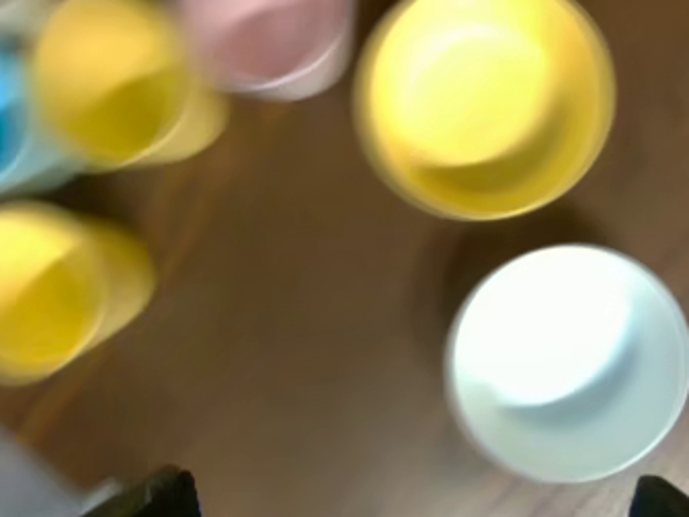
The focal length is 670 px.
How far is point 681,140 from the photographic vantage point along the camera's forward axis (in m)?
0.35

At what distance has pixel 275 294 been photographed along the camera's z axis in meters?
0.39

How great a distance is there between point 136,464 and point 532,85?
32.0cm

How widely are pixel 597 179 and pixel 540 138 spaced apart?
39 mm

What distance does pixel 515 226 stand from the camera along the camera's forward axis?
368mm

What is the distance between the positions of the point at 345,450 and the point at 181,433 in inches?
3.88

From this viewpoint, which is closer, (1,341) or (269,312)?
(1,341)

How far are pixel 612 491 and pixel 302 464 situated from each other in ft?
0.59

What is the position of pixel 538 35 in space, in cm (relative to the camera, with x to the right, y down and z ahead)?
(10.5, -12.0, 35.6)

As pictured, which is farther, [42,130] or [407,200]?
[407,200]

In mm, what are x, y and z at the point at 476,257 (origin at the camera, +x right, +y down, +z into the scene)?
(75, 0, 372)

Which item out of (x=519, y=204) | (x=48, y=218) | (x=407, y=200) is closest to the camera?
(x=48, y=218)

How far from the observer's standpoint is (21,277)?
35.4cm

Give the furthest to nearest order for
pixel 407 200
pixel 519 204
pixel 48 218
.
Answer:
pixel 407 200 → pixel 519 204 → pixel 48 218

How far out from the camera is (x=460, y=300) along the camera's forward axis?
37.5 cm

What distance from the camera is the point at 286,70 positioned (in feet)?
1.01

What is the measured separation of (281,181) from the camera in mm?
387

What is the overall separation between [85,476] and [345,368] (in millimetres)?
174

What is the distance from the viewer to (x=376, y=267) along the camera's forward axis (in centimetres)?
38.1

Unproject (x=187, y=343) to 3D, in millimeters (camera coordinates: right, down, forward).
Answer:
(-91, 50, 399)

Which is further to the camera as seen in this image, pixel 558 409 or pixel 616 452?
pixel 558 409

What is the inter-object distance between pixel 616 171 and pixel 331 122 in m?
0.16

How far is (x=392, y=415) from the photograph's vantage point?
383 millimetres
